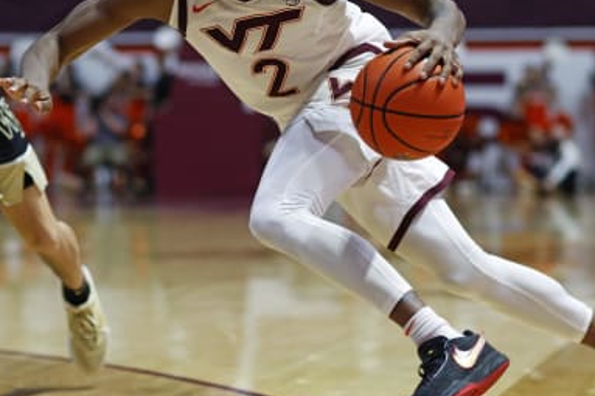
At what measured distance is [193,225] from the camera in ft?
43.5

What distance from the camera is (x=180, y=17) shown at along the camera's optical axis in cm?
513

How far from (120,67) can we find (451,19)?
44.1 feet

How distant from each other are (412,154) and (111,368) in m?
2.26

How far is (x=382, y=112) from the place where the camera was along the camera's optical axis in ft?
15.3

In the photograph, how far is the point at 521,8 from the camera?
17258 mm

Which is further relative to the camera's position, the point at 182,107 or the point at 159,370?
the point at 182,107

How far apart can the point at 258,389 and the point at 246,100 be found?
4.17ft

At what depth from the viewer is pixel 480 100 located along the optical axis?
17483mm

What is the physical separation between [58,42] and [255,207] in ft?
2.57

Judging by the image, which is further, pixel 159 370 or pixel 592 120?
pixel 592 120

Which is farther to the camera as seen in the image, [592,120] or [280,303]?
[592,120]

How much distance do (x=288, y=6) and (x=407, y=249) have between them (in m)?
0.82

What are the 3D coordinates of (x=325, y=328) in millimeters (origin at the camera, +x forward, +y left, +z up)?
(7692, -127, -595)

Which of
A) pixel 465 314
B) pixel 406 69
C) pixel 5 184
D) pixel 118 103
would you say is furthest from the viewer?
pixel 118 103

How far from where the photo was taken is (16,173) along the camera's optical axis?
19.6 ft

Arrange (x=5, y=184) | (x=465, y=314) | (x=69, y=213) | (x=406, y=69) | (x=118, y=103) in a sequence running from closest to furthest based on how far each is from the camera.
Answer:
(x=406, y=69), (x=5, y=184), (x=465, y=314), (x=69, y=213), (x=118, y=103)

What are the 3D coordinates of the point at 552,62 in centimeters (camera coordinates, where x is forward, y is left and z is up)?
(1711, -258, 137)

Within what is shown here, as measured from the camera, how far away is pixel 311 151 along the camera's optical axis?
5032 millimetres

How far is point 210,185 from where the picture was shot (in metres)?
16.6

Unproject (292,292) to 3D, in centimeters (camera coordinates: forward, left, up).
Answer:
(901, 3, -51)

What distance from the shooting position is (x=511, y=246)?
1132 centimetres

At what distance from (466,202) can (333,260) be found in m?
10.7
